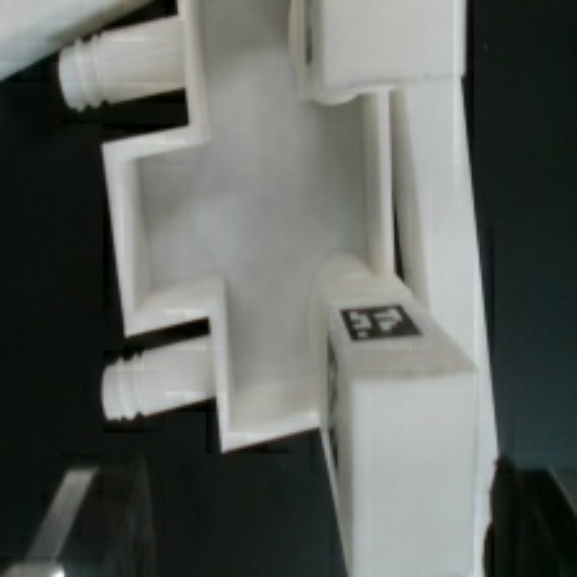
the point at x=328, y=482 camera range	0.194 metres.
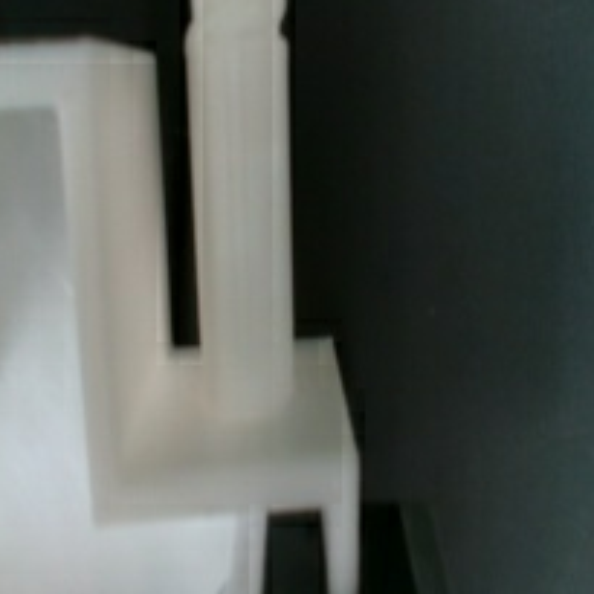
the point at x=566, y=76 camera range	0.084 metres.
